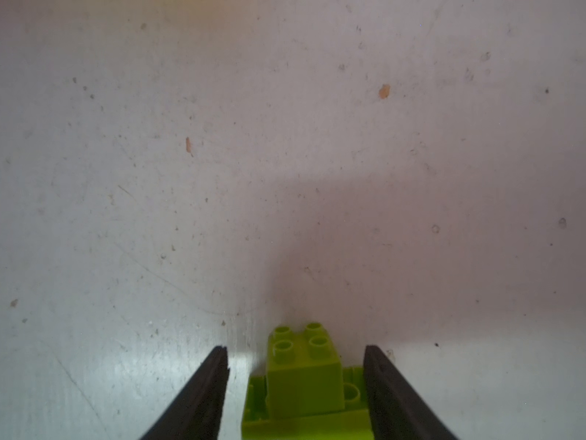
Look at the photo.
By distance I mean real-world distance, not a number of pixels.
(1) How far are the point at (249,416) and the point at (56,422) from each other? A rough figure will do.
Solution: around 10 centimeters
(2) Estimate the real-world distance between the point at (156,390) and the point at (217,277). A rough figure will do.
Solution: around 6 centimeters
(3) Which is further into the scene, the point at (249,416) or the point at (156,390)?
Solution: the point at (156,390)
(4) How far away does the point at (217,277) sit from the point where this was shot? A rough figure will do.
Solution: around 13 centimeters
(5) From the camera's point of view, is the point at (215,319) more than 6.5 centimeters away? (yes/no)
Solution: yes
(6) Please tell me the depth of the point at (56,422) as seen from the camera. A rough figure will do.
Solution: around 12 centimeters
